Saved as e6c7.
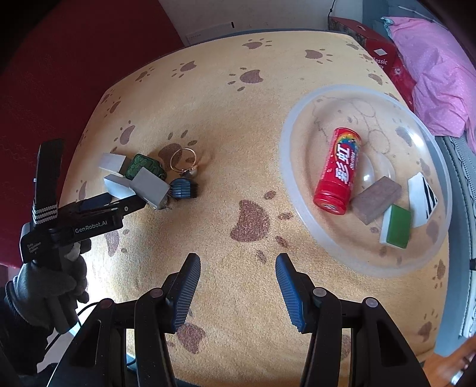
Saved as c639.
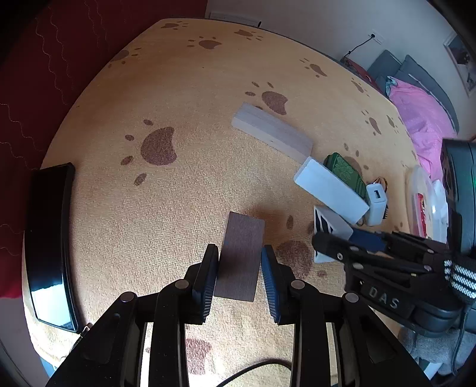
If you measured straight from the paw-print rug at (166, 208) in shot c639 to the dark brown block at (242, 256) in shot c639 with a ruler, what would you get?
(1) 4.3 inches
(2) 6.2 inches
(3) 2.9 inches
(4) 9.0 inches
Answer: 3
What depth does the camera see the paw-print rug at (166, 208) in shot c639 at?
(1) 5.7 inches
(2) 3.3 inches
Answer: 1
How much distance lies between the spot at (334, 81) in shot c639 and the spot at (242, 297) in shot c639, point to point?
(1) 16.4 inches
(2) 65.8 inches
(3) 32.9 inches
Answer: 1
